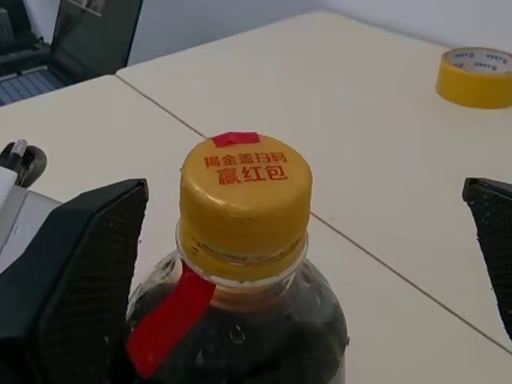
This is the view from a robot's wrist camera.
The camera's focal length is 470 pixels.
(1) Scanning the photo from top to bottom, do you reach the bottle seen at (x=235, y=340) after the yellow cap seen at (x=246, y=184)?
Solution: yes
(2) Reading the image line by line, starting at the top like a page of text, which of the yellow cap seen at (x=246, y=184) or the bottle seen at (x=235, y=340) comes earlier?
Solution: the yellow cap
